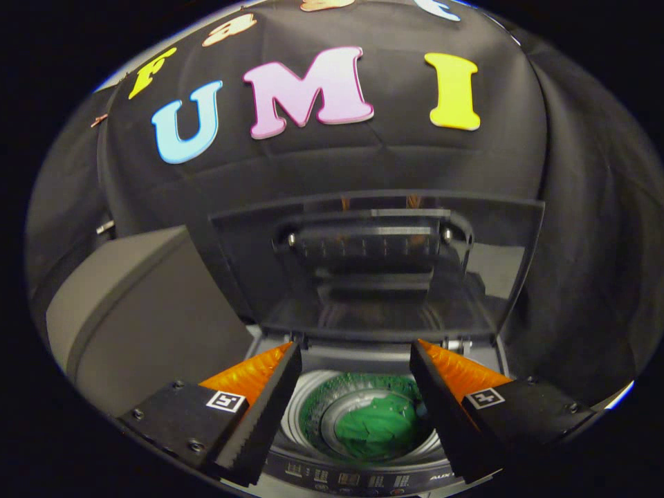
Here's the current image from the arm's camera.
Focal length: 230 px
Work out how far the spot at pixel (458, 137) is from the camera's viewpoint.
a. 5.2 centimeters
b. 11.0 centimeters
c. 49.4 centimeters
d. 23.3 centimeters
c. 49.4 centimeters
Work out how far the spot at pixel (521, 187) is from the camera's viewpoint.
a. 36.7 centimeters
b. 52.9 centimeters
b. 52.9 centimeters
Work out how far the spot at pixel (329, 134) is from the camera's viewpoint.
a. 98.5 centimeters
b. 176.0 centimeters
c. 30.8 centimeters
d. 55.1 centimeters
d. 55.1 centimeters
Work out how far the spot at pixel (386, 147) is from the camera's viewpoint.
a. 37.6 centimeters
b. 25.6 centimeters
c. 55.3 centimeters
c. 55.3 centimeters
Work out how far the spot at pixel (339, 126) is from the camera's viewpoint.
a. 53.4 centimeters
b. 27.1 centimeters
a. 53.4 centimeters
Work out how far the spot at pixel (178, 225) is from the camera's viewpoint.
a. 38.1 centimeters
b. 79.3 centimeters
b. 79.3 centimeters
